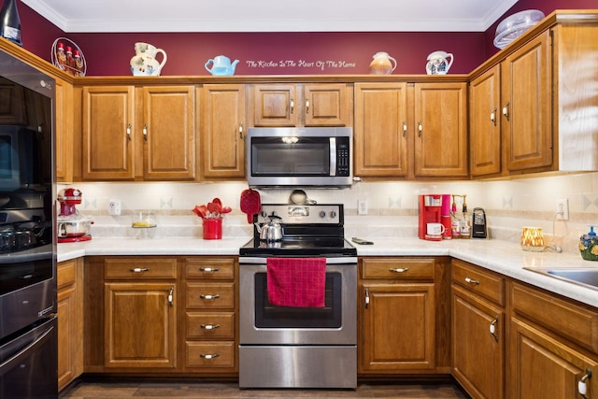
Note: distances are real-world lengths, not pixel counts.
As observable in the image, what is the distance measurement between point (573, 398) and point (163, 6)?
317cm

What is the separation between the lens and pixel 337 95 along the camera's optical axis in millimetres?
2475

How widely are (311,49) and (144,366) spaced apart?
8.48 feet

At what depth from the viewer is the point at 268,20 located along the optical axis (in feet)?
8.96

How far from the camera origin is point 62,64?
2.52m

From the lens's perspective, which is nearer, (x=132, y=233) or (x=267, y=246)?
(x=267, y=246)

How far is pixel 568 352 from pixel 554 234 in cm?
105

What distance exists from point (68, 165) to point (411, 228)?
2606 mm

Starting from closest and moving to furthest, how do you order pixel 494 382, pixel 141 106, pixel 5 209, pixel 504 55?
pixel 5 209 < pixel 494 382 < pixel 504 55 < pixel 141 106

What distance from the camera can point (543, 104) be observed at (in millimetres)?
1681

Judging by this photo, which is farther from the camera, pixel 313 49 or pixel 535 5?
pixel 313 49

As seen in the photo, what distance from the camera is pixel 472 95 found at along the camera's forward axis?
2.40 meters

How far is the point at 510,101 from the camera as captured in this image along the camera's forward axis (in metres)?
1.94

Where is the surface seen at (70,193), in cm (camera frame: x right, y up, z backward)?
(-169, 4, -254)

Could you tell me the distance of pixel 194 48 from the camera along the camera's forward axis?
2781 millimetres

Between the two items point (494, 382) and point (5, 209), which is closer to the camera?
point (5, 209)

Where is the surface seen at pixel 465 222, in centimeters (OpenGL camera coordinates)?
(126, -18, -260)

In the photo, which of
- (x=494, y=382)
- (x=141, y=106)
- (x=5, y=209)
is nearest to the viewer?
(x=5, y=209)

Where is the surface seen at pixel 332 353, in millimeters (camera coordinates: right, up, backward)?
(204, -948, -2117)

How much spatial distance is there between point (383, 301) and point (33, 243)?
5.92ft

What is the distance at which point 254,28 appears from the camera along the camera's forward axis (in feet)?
9.08

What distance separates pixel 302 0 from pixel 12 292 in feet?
7.90

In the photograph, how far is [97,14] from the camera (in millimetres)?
2660
